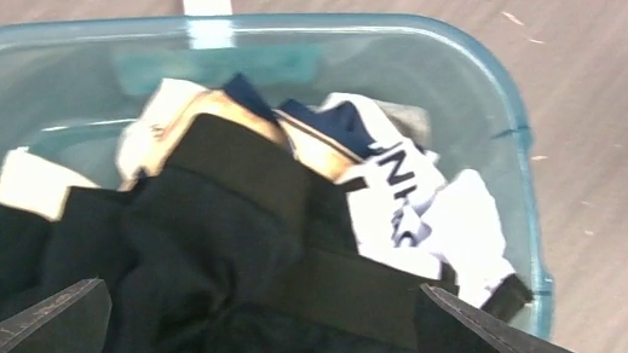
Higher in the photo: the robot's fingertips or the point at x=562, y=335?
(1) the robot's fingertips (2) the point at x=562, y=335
(1)
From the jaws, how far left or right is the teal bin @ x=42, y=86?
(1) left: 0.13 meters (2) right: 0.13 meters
(1)
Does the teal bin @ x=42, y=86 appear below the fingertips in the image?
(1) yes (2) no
(2)
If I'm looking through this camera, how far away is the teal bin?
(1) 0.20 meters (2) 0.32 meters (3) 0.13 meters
(2)
